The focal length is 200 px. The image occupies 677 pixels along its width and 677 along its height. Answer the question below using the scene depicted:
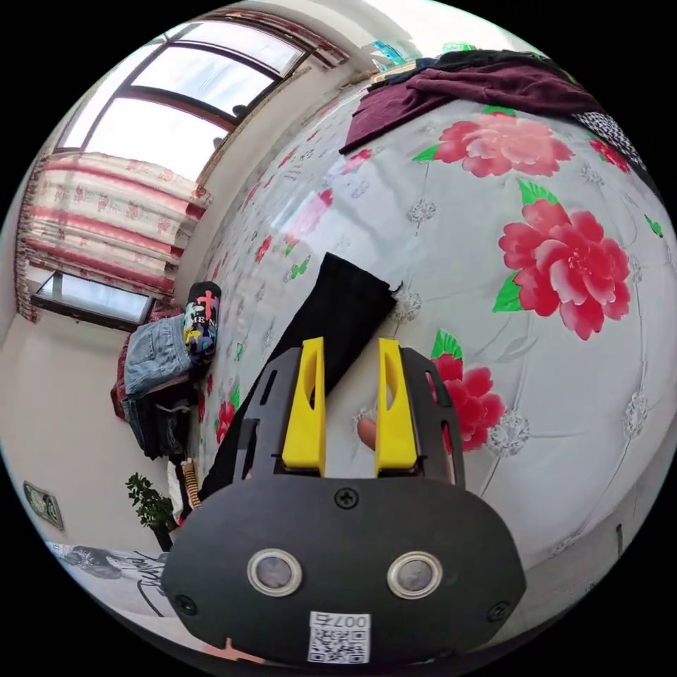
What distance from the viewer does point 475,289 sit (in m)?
0.165

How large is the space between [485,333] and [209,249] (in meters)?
2.331

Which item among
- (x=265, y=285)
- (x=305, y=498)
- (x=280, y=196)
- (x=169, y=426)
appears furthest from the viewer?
(x=169, y=426)

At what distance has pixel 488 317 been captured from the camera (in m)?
0.153

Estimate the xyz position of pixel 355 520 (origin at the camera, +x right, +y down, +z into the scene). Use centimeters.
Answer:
(0.4, 4.5, 3.9)

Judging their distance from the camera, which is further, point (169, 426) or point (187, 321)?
point (169, 426)

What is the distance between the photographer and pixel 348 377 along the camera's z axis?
25.2 cm

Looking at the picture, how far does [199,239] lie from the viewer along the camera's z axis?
5.085 feet

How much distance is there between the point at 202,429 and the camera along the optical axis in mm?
756

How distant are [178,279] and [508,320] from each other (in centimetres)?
256.5

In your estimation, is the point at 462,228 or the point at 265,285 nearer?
the point at 462,228

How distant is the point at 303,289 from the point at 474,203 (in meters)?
0.306

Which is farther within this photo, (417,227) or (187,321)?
(187,321)

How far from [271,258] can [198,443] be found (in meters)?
0.965

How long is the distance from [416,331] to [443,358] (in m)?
0.041

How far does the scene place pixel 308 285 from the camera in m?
0.351

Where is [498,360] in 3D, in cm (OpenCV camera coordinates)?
(14.1, 1.4, 14.1)

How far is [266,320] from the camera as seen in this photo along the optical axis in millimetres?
441

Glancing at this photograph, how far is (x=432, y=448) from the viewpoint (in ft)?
0.199

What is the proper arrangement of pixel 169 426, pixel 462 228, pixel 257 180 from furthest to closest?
1. pixel 257 180
2. pixel 169 426
3. pixel 462 228

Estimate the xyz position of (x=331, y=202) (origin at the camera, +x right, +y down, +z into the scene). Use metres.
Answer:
(-0.014, -0.315, 0.375)

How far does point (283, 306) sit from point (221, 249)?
1.386 meters

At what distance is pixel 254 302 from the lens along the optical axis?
522 mm
